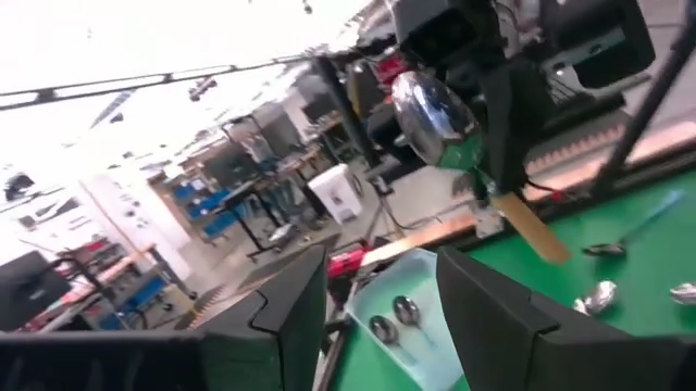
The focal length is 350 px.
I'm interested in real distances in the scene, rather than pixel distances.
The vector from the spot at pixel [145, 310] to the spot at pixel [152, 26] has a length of two hundred ninety-seven centimetres.
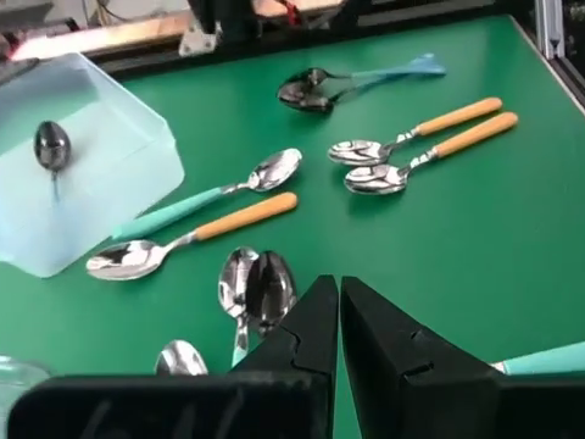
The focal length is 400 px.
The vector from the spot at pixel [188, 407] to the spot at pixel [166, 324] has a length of thirty centimetres.
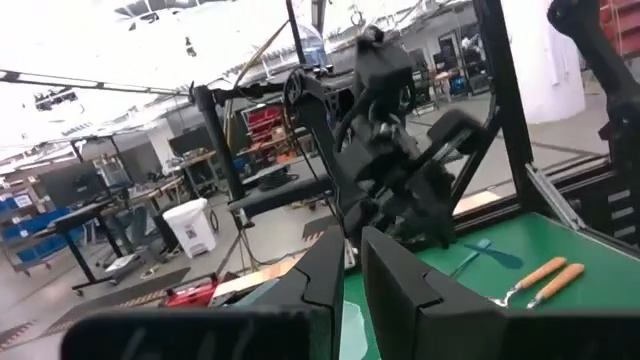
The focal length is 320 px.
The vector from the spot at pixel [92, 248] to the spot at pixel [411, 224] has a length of five hundred thirty-seven centimetres.
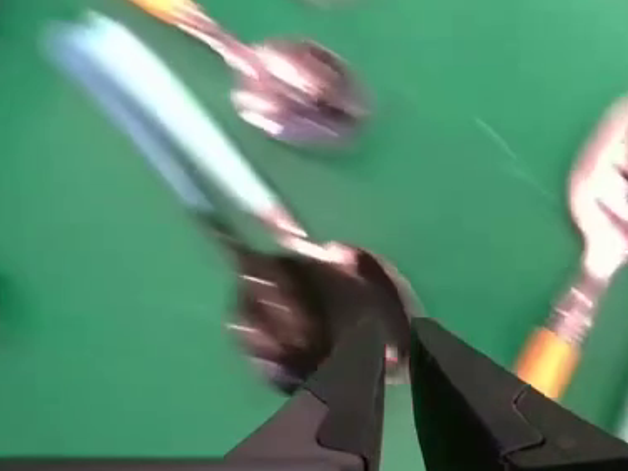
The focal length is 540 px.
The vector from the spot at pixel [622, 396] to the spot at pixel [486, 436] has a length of fifteen centimetres.
